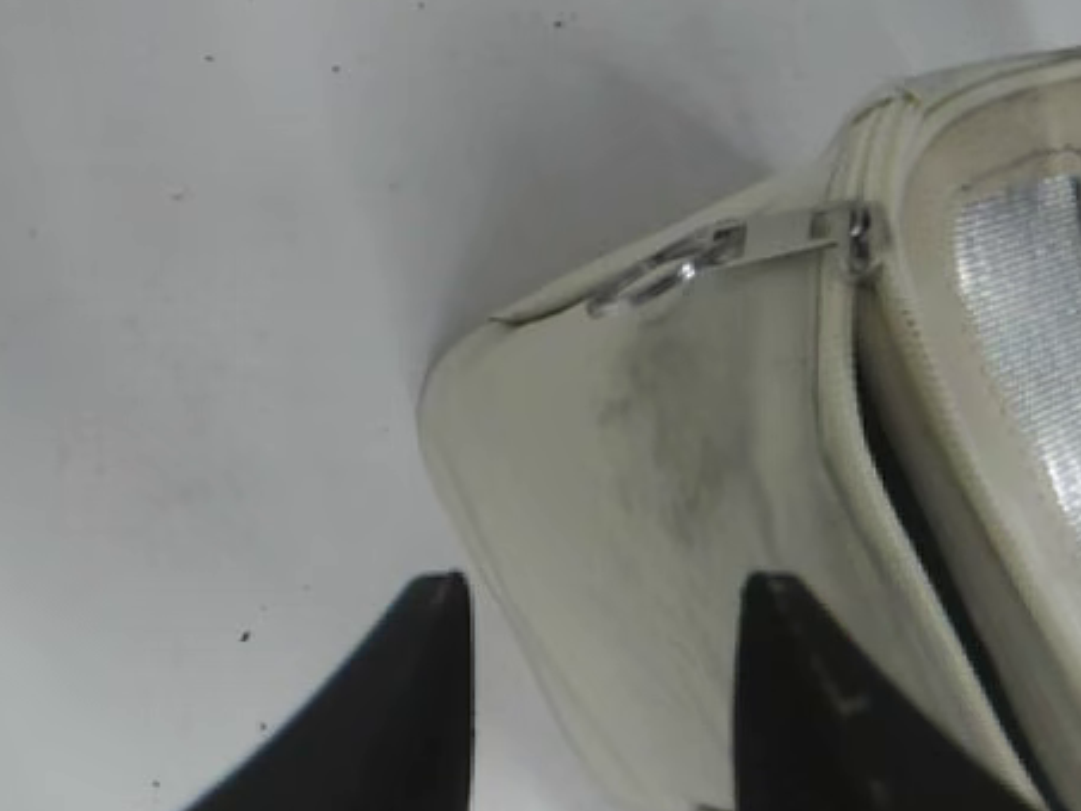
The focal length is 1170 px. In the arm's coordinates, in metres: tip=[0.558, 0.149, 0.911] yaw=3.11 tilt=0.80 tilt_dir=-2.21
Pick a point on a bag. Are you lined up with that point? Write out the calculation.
Bag: pixel (604, 590)
Where the gripper would land if it went straight down: (234, 662)
Offset right in the picture ≈ 0.059 m
Offset up in the picture ≈ 0.014 m
Picture right, in the arm's axes = (cos(yaw), sin(yaw)) = (cos(3.11), sin(3.11)) = (-1.000, 0.032)
Picture up, in the arm's axes = (-sin(yaw), cos(yaw)) = (-0.032, -1.000)
Move = offset right × picture right + offset up × picture up = 0.059 × (-1.000, 0.032) + 0.014 × (-0.032, -1.000) = (-0.059, -0.012) m
New position = tip + move = (0.558, 0.149) + (-0.059, -0.012) = (0.499, 0.137) m
Length of the move = √((-0.059)² + (-0.012)²) = 0.060 m
Lined up (within 0.02 m)? 0.060 ≥ 0.02, so no
